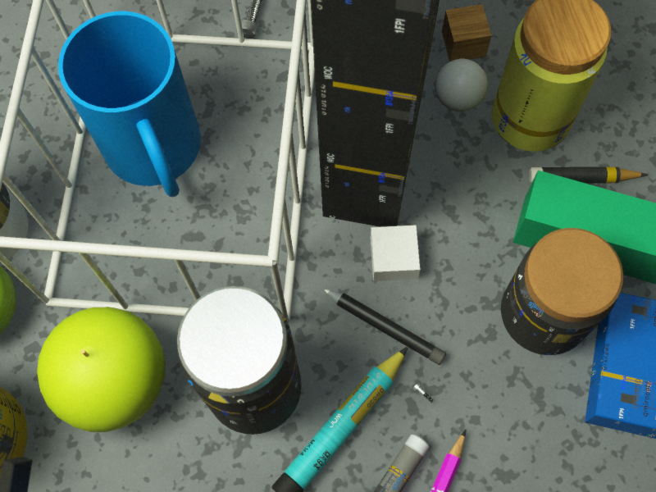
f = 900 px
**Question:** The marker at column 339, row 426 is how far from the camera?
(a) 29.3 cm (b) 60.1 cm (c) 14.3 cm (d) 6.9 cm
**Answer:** b

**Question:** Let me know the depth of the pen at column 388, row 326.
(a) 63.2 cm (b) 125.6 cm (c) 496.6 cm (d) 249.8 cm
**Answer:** a

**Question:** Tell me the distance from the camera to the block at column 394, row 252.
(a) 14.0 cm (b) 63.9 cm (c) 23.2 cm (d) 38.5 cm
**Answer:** b

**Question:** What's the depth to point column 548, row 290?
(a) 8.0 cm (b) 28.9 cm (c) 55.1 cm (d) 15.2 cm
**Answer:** c

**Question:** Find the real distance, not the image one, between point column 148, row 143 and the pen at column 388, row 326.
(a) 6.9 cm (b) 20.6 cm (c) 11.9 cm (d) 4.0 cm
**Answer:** b

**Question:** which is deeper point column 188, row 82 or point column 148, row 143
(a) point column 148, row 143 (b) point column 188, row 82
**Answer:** b

